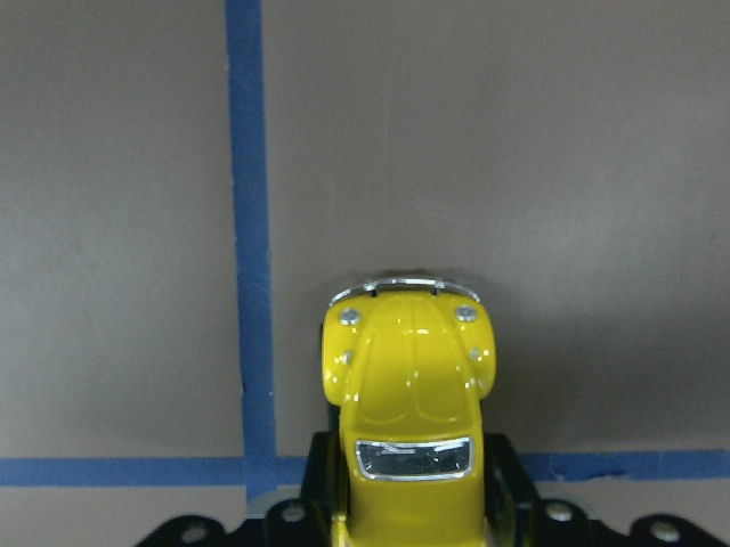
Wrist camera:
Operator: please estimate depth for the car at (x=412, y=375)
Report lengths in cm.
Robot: 13.7 cm
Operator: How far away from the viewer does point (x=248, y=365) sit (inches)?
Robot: 6.6 in
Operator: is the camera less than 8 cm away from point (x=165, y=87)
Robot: no
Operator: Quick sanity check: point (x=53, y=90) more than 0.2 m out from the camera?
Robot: no
